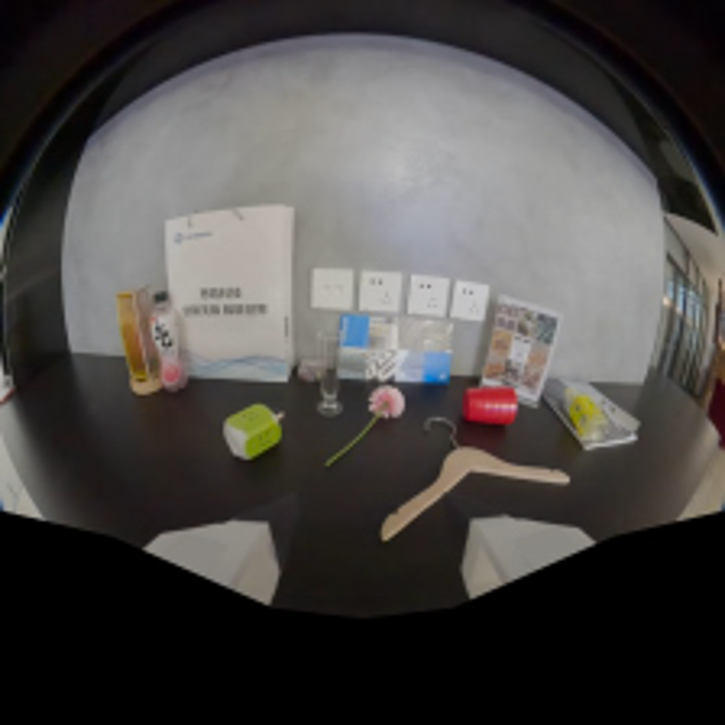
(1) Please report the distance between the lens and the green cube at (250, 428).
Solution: 35.4 centimeters
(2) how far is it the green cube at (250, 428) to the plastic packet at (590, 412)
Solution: 59.7 centimeters
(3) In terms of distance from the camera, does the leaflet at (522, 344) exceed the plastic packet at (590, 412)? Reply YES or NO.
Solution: YES
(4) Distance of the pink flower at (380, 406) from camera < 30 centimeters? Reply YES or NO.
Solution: NO
